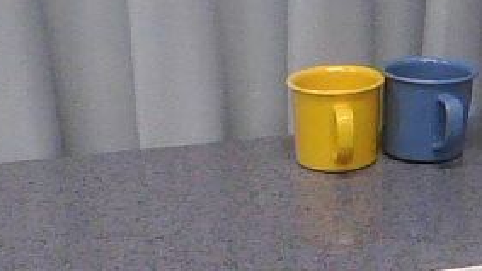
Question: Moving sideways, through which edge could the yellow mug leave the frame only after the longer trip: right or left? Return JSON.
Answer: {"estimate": "left"}

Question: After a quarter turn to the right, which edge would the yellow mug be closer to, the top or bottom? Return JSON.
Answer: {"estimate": "bottom"}

